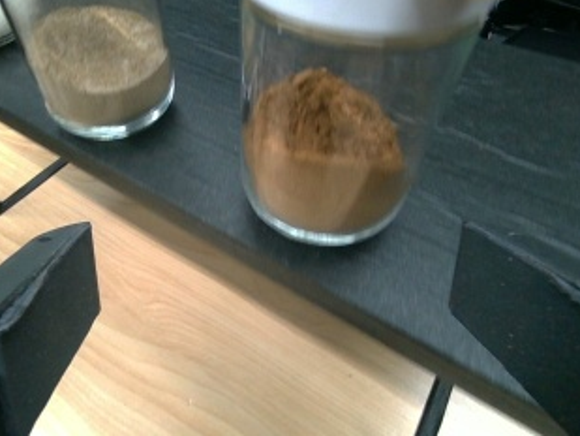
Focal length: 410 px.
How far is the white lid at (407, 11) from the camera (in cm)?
9.4
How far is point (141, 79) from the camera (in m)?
0.172
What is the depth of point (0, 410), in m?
0.061
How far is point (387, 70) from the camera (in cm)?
9.8
